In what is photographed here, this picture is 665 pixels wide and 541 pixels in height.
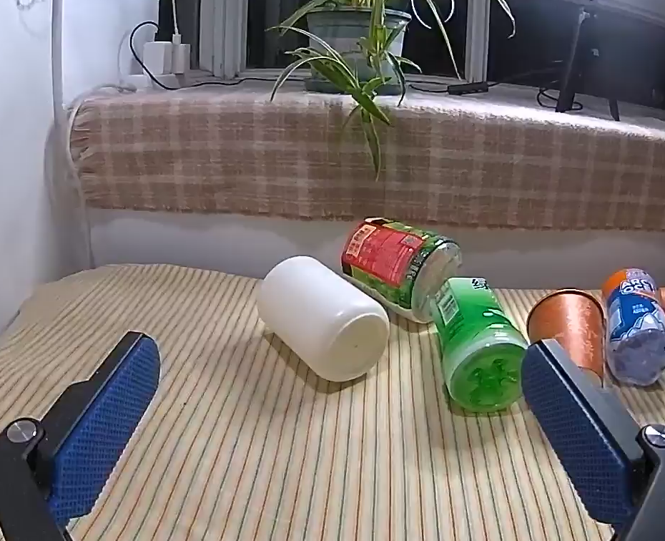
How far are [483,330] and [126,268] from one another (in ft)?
1.293

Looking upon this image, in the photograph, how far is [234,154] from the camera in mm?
461

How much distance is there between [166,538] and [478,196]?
434 mm

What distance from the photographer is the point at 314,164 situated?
46.2cm

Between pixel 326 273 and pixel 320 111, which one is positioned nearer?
pixel 326 273

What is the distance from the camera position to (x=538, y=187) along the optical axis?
457 millimetres

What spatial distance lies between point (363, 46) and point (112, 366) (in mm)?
401

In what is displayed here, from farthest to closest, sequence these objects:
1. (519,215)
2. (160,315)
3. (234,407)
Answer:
1. (519,215)
2. (160,315)
3. (234,407)

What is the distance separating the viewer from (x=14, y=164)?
0.391 metres

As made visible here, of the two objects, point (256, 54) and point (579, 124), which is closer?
point (579, 124)

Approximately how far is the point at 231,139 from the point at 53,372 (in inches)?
11.78

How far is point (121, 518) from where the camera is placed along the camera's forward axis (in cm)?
20.4

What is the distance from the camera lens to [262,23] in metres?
1.083

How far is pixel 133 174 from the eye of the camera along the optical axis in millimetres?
477

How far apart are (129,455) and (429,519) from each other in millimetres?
189

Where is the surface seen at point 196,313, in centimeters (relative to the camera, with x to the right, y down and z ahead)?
(-13.0, 4.4, 41.2)

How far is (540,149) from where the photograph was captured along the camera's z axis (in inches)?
17.22

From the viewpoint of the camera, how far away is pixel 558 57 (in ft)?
3.460

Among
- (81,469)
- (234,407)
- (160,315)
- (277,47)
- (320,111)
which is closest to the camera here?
(81,469)

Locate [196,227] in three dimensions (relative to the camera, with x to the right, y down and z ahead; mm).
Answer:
(-162, -49, 505)

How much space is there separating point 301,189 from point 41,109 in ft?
1.107

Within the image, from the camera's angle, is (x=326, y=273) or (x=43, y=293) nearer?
(x=326, y=273)

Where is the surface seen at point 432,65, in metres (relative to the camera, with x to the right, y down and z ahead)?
(0.284, -0.569, 1.118)
